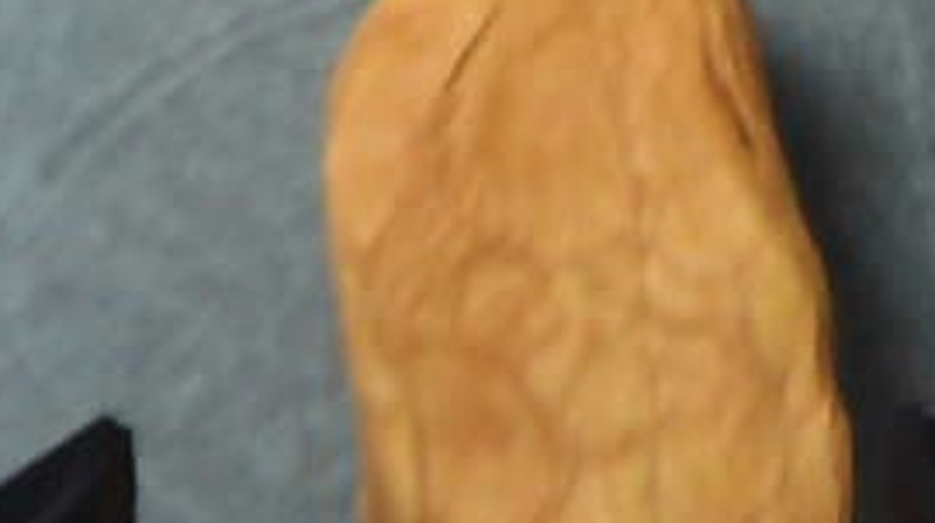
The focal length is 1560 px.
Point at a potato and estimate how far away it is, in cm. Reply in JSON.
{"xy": [573, 254], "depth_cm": 14.5}
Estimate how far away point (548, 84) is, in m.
0.151
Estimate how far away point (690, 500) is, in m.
0.138
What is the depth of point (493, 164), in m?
0.148
